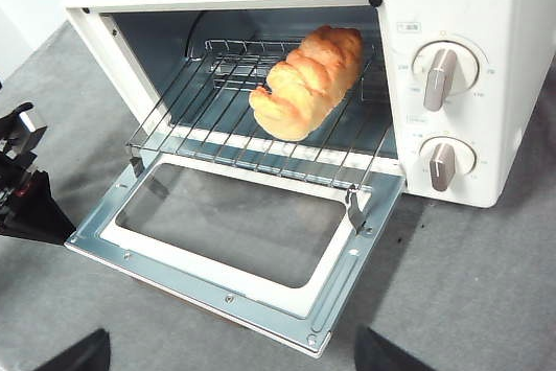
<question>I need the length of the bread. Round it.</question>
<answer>About 11 centimeters.</answer>
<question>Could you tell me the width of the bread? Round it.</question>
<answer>Just about 5 centimeters.</answer>
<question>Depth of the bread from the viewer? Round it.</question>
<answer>Roughly 37 centimeters from the viewpoint.</answer>
